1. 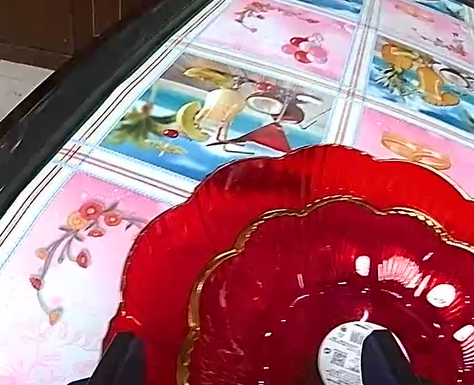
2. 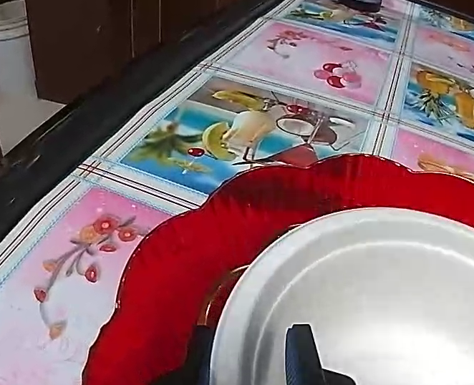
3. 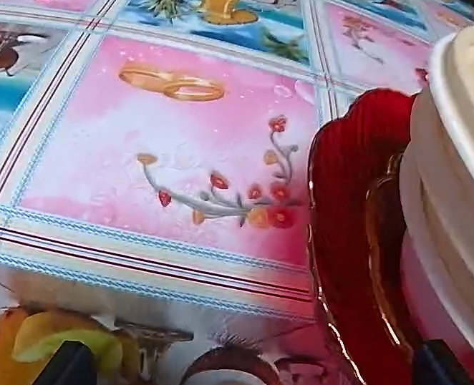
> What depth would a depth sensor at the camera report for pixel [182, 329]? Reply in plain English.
Pixel [182, 329] sits about 13.8 cm away.
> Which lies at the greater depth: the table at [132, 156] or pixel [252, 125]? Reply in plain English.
I'd go with pixel [252, 125].
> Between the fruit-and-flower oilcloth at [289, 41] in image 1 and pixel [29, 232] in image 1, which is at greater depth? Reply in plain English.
The fruit-and-flower oilcloth at [289, 41] in image 1 sits farther back.
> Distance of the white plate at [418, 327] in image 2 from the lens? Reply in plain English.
14.0 cm, roughly.
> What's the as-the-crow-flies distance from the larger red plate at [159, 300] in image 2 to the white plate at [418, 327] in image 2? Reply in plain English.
About 8.9 cm apart.
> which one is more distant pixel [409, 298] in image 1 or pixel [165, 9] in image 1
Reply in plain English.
Pixel [165, 9] in image 1, it's more distant.
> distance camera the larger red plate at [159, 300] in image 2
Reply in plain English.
That's 13.5 cm.
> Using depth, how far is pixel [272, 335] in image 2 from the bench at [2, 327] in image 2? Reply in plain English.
11.8 cm
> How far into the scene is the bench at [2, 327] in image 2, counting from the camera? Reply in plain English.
The depth is 16.0 cm.
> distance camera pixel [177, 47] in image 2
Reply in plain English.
Maybe 37.1 cm.
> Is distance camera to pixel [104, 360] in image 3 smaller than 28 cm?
yep
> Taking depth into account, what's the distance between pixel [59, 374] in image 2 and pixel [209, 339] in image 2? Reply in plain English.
Roughly 8.1 cm in a straight line.
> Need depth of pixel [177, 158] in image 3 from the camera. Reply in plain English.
Pixel [177, 158] in image 3 sits about 18.8 cm away.
